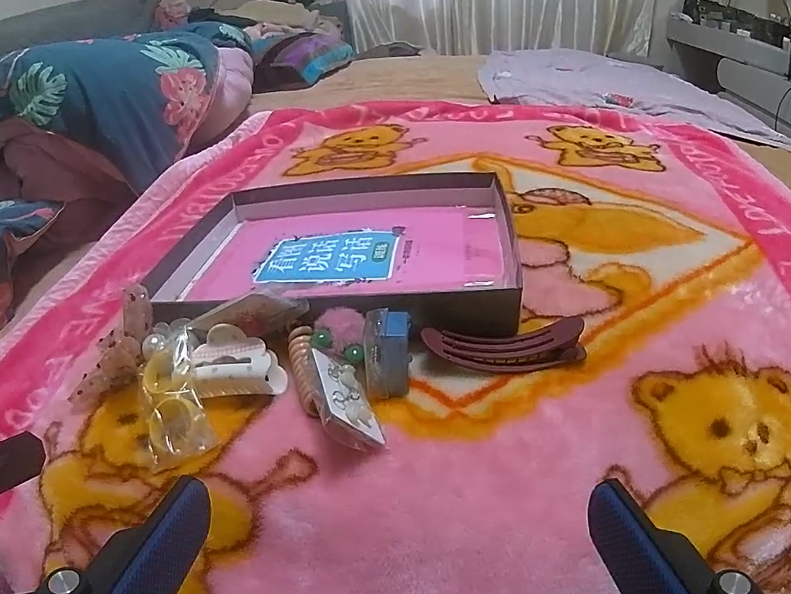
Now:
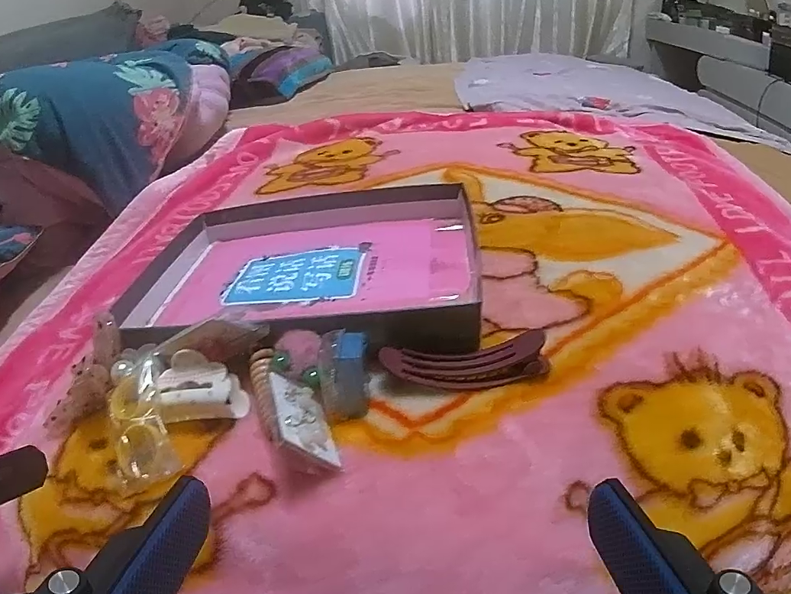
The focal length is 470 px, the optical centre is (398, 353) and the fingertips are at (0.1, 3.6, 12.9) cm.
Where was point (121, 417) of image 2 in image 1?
[154, 391]
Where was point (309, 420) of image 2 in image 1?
[354, 396]
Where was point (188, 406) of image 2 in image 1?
[224, 381]
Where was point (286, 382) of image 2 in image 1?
[328, 359]
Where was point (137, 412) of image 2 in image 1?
[171, 386]
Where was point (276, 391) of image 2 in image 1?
[320, 367]
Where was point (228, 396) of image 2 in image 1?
[267, 372]
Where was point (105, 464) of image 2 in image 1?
[135, 439]
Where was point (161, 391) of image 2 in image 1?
[196, 366]
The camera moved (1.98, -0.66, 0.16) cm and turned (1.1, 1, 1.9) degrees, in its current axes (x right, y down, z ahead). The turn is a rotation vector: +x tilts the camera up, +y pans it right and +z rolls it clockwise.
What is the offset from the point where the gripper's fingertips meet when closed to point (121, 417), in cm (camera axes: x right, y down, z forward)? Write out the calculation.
Same point in image 1: (154, 391)
Lens distortion: too large to triangulate
Depth ≈ 26.2 cm
Right of the camera ≈ -17.8 cm
Down from the camera ≈ 4.1 cm
From the fingertips = (right, down, depth) − fingertips = (-17.8, 4.1, 26.2) − (0.1, 3.6, 12.9) = (-17.9, 0.5, 13.3) cm
Would closing now pinch that exact spot? no
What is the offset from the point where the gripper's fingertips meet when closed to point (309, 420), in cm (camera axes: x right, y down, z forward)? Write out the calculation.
Same point in image 1: (354, 396)
Lens distortion: small
Without the rotation = (354, 396) rotated by (-1.1, -1, -1.9) degrees = (347, 407)
Parallax in x = 347 − 309 = 38 px
Pixels from centre = 347 − 398 = -51 px
Depth = (focal length × move right − pixels from centre × move ahead) / parallax = (470 × 1.98 − (-51) × 0.16) / 38 = (930.6 − (-8.16)) / 38 = 938.76 / 38 = 24.7 cm
Right of the camera = (x − centre x) × depth / focal length = (309 − 398) × 24.7 / 470 = -4.7 cm
Down from the camera = (y − centre y) × depth / focal length = (420 − 353) × 24.7 / 470 = 3.5 cm
From the fingertips = (right, down, depth) − fingertips = (-4.7, 3.5, 24.7) − (0.1, 3.6, 12.9) = (-4.8, -0.1, 11.8) cm
Would closing now pinch that exact spot? no
